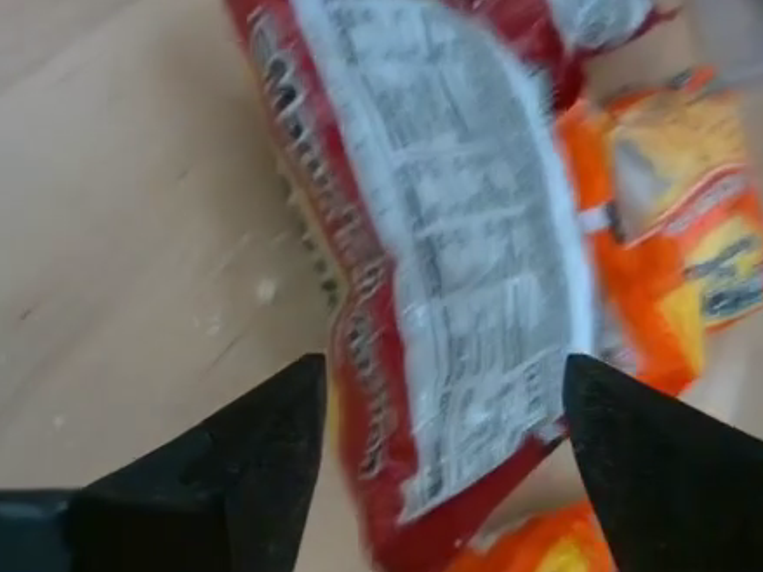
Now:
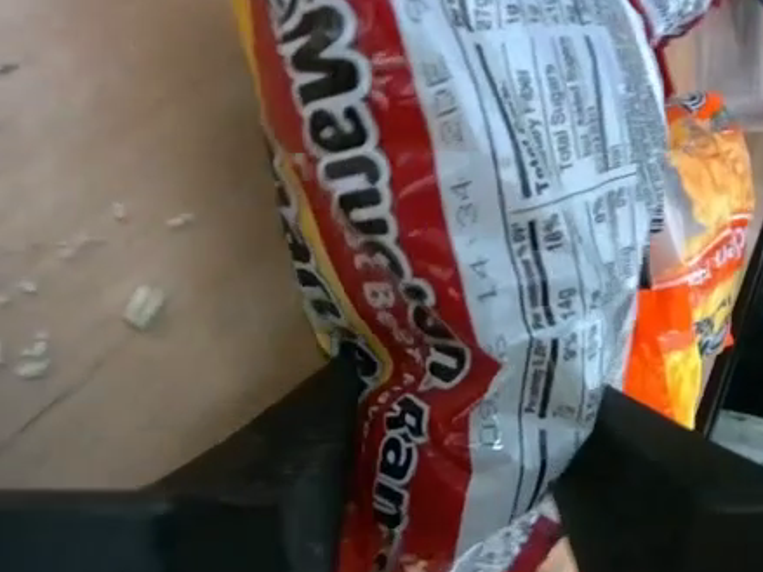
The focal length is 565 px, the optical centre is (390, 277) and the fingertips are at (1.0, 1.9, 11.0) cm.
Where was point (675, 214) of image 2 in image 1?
[637, 176]
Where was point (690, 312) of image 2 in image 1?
[677, 259]
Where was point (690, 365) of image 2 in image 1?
[687, 306]
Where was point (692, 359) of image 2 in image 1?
[688, 300]
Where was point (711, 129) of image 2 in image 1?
[682, 99]
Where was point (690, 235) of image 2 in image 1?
[658, 191]
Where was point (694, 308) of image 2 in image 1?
[681, 255]
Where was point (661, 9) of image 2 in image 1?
[570, 27]
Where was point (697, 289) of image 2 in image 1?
[679, 237]
